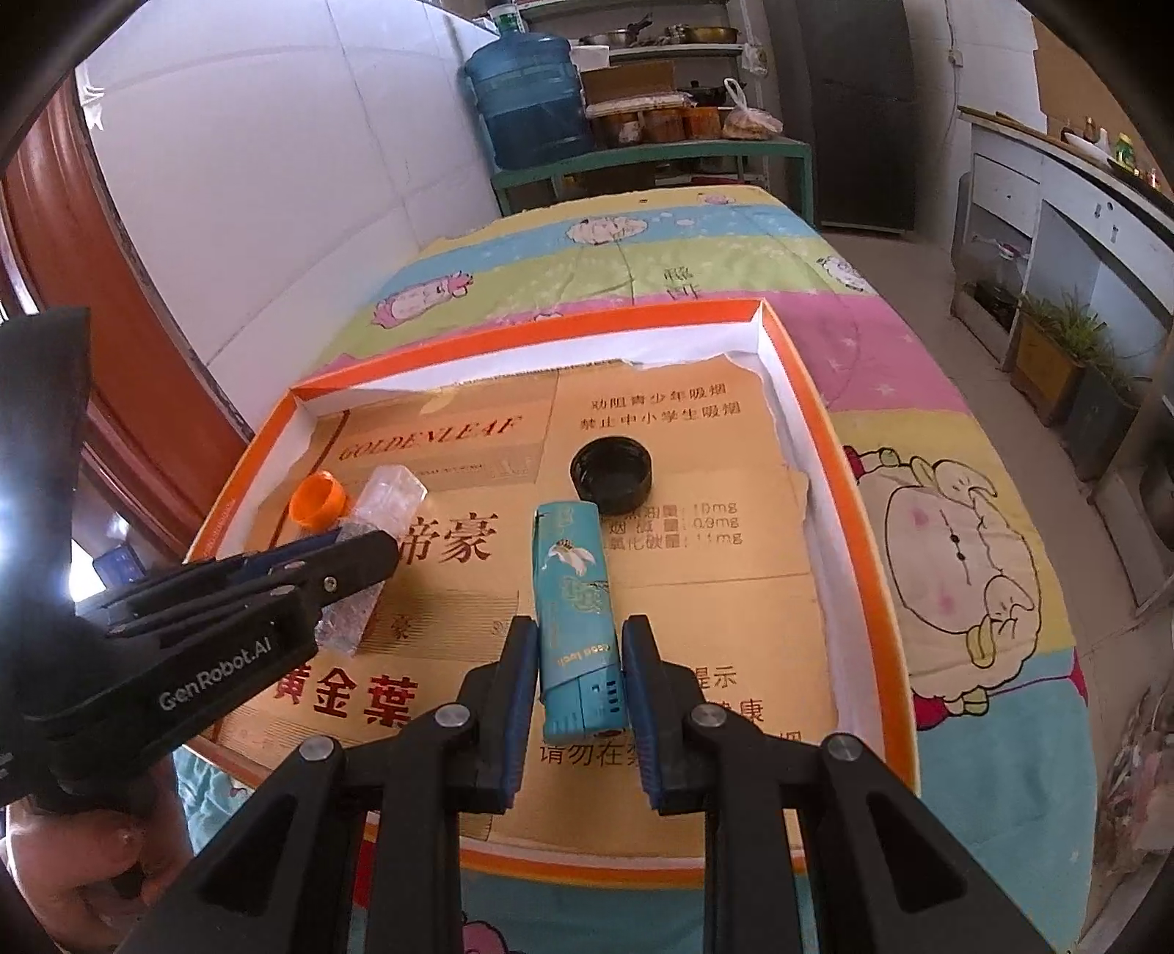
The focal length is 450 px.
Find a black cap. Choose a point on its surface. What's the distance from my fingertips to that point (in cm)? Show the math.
Where the fingertips would meet: at (586, 637), depth ≈ 12.9 cm
Black cap: at (613, 474), depth ≈ 16.6 cm
Ahead = object depth - fingertip depth = 16.6 - 12.9 = 3.7 cm
Right of the fingertips ≈ 1.0 cm
Down from the fingertips ≈ -5.1 cm
Total distance = √(ahead² + right² + down²) = √(3.7² + 1.0² + (-5.1)²) = 6.4 cm
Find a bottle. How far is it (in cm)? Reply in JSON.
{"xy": [390, 499], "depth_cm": 17.1}
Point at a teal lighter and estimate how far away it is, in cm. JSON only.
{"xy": [577, 602], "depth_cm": 12.5}
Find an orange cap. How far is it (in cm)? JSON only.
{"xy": [318, 500], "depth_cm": 20.1}
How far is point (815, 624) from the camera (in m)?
0.128
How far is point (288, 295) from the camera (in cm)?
33.8
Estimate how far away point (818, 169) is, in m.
1.341
